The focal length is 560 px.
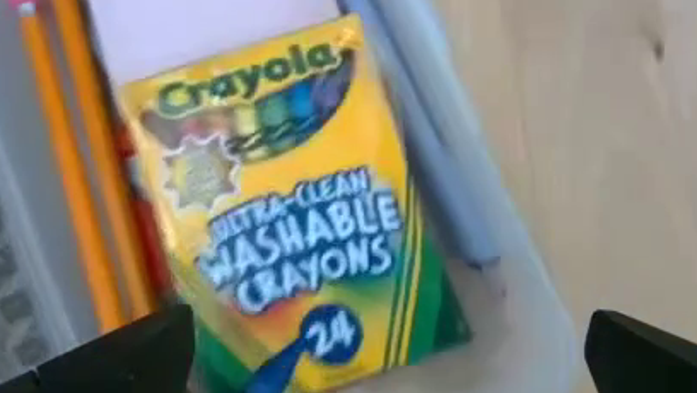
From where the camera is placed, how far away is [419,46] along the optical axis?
0.191 meters

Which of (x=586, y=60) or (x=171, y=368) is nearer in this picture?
(x=171, y=368)

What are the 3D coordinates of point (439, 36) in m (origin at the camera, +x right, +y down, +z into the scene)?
(0.030, -0.053, 0.191)

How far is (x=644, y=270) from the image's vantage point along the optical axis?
6.85 inches

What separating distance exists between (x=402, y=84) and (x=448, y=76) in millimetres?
16

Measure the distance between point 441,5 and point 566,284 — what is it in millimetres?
101

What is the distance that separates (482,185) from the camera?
0.598 ft

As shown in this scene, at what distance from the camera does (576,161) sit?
0.181 m

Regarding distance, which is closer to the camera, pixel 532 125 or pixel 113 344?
pixel 113 344

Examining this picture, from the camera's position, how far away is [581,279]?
0.576ft

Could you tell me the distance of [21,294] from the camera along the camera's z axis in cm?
19.0

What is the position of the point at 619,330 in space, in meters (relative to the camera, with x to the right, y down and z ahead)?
(0.047, 0.024, 0.096)

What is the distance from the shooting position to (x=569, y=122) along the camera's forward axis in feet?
0.599

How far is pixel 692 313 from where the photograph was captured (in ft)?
0.561

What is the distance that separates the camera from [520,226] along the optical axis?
0.179 m

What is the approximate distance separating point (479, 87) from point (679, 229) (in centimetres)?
7.8

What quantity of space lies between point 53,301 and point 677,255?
0.681 feet

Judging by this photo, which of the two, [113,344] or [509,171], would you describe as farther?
[509,171]

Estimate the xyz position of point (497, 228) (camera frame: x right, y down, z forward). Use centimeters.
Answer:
(4.8, 1.0, 18.0)

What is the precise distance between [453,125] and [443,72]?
1.8 cm

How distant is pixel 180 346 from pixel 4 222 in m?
0.136
